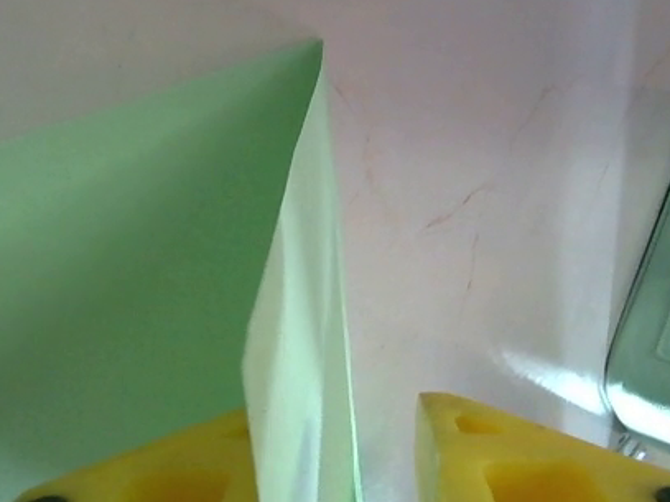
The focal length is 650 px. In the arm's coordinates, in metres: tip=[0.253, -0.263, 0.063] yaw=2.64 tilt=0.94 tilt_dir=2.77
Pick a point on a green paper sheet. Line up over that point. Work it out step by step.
Green paper sheet: at (40, 297)
Going straight down, the gripper lands at: (155, 323)
Offset right in the picture ≈ -0.019 m
Offset up in the picture ≈ 0.014 m
Picture right, in the arm's axes = (cos(yaw), sin(yaw)) = (cos(2.64), sin(2.64)) = (-0.877, 0.481)
Picture up, in the arm's axes = (-sin(yaw), cos(yaw)) = (-0.481, -0.877)
Move = offset right * picture right + offset up * picture up = -0.019 * (-0.877, 0.481) + 0.014 * (-0.481, -0.877) = (0.010, -0.021) m
New position = tip + move = (0.253, -0.263) + (0.010, -0.021) = (0.263, -0.284) m
Length of the move = sqrt(0.010^2 + (-0.021)^2) = 0.023 m
Lined up already (within 0.02 m)? 0.023 >= 0.02, so no
